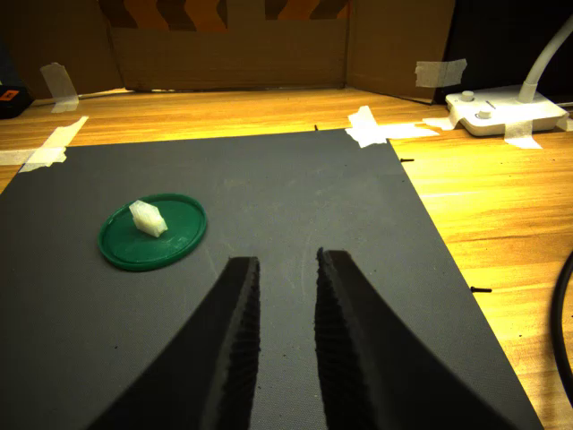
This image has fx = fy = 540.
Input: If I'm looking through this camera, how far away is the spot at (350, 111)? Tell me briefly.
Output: Around 553 millimetres.
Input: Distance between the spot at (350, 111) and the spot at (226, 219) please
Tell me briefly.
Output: 214 millimetres
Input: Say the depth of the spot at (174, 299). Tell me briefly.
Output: It's 340 millimetres away.
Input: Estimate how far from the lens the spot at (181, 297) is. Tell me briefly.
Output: The camera is 341 millimetres from the spot at (181, 297).
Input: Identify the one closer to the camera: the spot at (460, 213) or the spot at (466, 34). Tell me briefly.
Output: The spot at (460, 213) is the nearer one.
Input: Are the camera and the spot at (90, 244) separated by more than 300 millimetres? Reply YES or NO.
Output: YES
